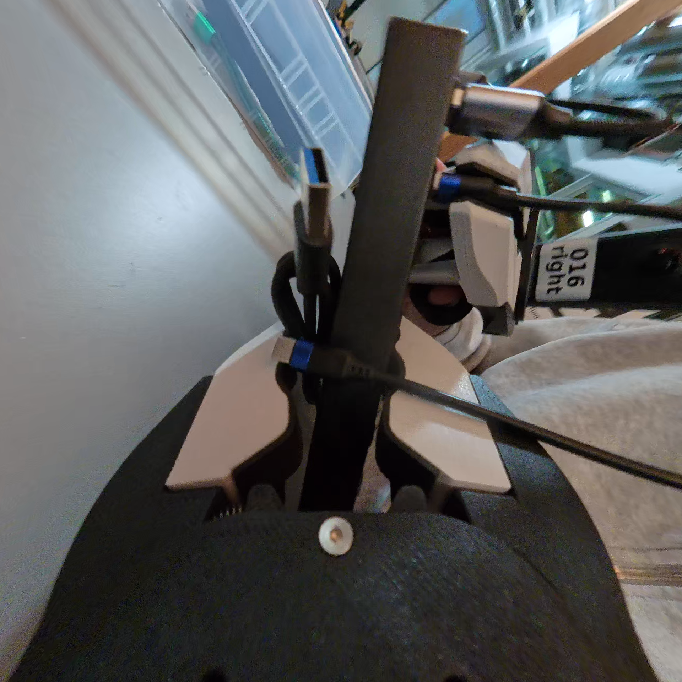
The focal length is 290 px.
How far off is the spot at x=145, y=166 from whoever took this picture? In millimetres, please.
155
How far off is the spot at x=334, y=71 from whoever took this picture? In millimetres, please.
244
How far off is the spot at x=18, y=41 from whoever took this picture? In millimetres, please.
123
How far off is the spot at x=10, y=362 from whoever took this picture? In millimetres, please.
84
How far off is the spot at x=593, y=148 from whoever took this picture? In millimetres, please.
3345
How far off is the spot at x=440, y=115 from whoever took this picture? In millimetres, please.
77
